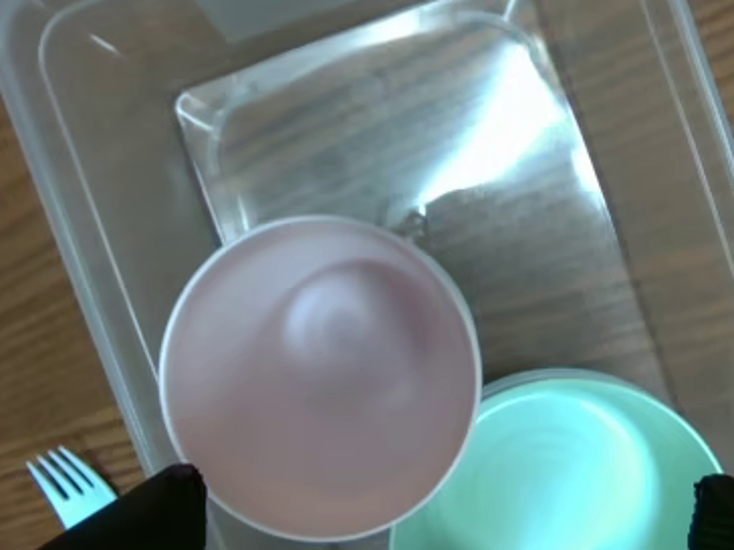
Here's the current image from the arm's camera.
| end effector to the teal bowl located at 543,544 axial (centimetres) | 12 |
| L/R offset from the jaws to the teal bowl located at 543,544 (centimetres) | 4 right |
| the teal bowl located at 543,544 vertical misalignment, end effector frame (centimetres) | 15 down |
